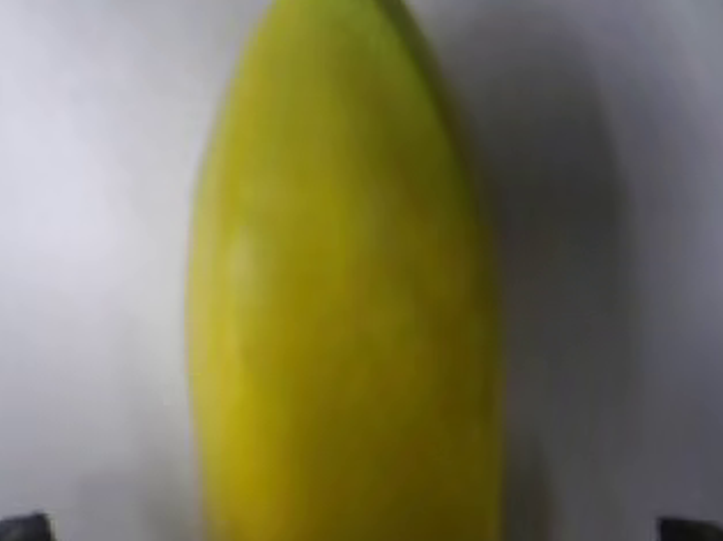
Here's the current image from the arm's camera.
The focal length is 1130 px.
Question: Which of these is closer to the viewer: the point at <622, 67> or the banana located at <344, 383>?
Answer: The banana located at <344, 383> sits closer.

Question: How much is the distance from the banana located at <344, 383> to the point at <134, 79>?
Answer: Roughly 5.2 cm.

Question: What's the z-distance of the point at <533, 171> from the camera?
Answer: Approximately 14.1 cm.

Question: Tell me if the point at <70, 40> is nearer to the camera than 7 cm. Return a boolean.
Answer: False

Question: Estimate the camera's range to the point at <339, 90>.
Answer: Approximately 10.8 cm.

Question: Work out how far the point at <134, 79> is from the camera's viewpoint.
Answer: Looks like 13.8 cm.

